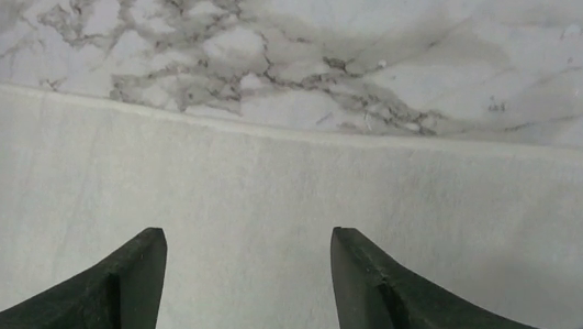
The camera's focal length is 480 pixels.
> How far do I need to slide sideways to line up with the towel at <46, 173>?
162 mm left to line up with the towel at <46, 173>.
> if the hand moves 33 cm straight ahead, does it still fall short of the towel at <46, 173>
No
